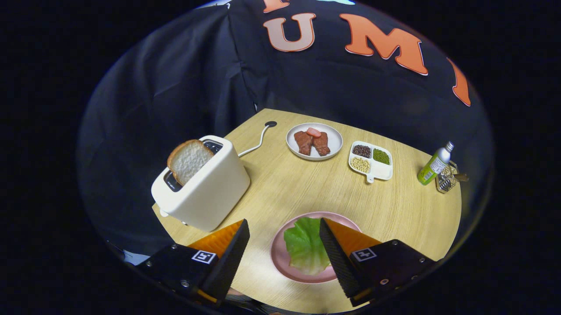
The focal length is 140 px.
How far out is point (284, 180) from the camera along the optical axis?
40.4cm

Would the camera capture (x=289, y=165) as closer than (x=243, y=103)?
Yes

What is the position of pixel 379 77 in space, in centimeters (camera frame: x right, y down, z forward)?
(38.6, -39.8, 37.9)

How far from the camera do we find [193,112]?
0.723 meters

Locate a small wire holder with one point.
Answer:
(447,178)

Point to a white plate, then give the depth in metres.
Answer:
[335,139], 0.498 metres

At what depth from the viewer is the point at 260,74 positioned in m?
0.769

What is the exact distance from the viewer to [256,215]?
32.8cm

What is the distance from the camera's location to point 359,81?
1.498 feet

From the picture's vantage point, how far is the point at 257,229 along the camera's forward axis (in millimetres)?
300

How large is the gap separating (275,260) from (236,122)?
1.030 m

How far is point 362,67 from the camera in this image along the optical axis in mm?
390

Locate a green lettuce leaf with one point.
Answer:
(303, 244)

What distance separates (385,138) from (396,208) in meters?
0.366

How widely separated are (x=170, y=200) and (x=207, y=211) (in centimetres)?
9.1

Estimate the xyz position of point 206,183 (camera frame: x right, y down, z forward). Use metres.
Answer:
(-0.145, 0.044, 0.237)

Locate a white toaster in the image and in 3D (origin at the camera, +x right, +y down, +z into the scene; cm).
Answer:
(203,183), at (-14.8, 4.4, 22.9)

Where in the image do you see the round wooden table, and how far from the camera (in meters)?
(394, 210), 0.286 meters

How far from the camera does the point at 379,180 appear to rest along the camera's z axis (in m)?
0.364

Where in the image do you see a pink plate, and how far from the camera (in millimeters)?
(280, 257), 228 millimeters

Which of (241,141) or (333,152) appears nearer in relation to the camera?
(333,152)

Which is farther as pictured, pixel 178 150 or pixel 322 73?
pixel 322 73

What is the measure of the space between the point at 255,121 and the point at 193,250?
0.683m
